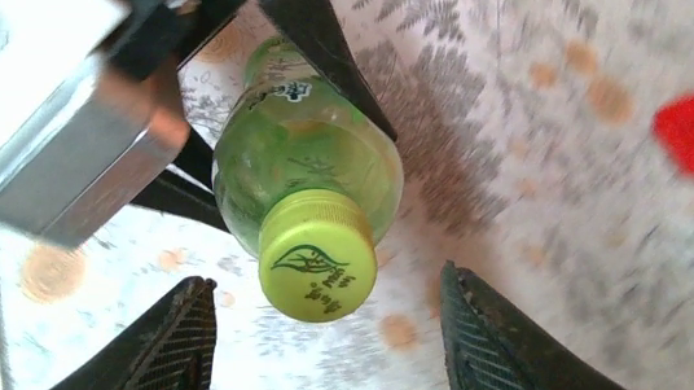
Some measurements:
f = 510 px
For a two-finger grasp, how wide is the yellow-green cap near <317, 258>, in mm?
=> 27 mm.
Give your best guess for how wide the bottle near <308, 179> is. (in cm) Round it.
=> 6 cm.
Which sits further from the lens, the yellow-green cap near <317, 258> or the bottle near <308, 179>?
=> The bottle.
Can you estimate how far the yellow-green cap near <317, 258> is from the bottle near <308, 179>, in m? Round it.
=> 0.03 m.
